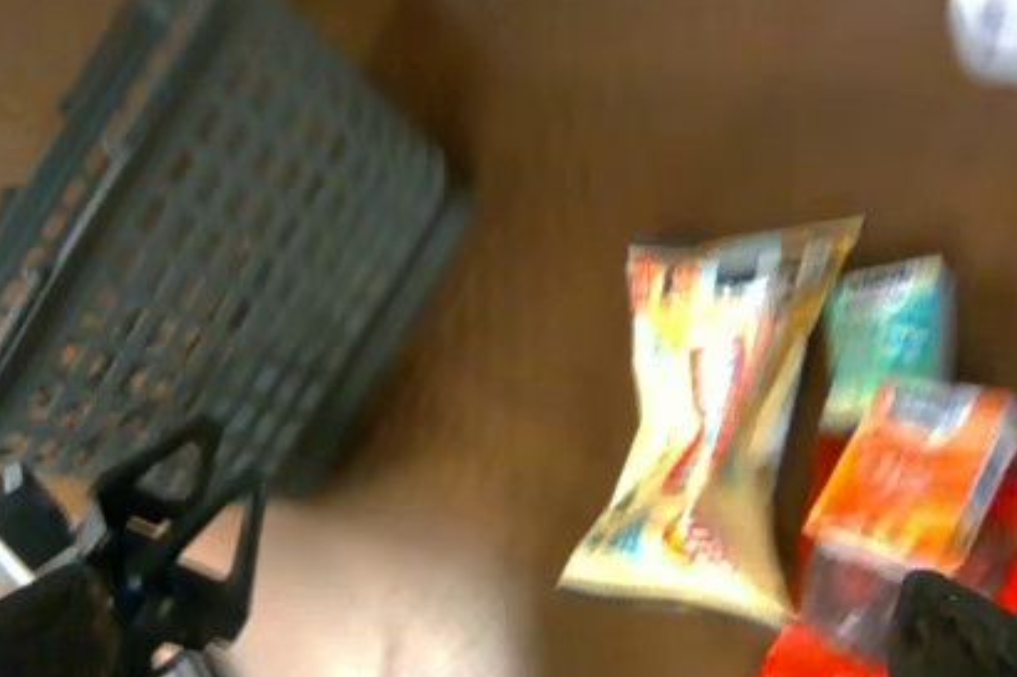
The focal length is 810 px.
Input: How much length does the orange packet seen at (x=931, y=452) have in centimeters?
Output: 7.6cm.
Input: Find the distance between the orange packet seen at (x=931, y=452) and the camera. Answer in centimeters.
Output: 31.3cm.
